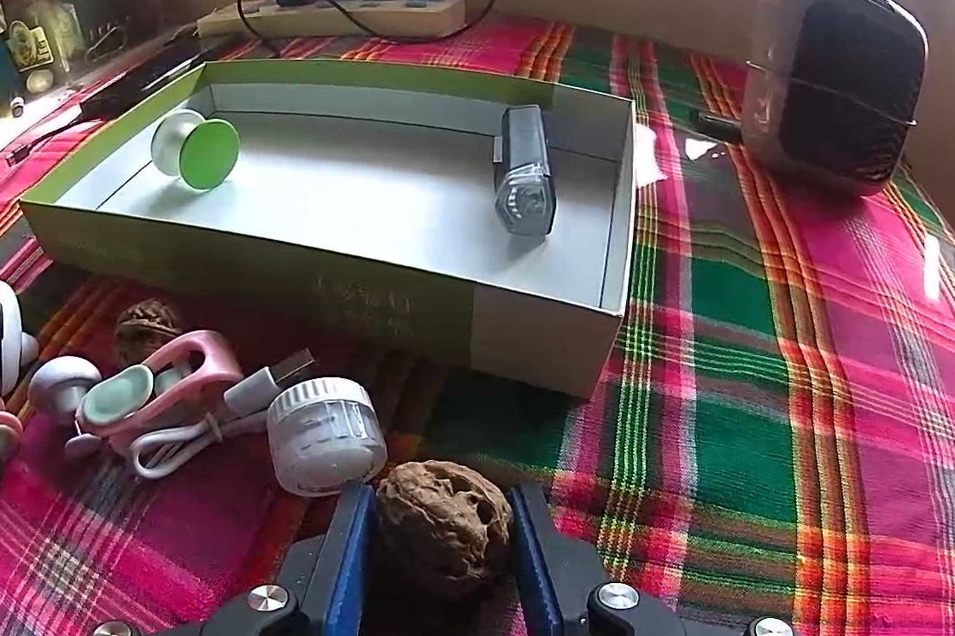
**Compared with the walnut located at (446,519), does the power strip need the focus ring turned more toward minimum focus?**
No.

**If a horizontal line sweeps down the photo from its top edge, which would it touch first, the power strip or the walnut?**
The power strip.

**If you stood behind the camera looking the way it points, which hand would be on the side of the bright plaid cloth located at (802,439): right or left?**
Right.

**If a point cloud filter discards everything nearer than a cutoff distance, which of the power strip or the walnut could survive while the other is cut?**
The power strip.

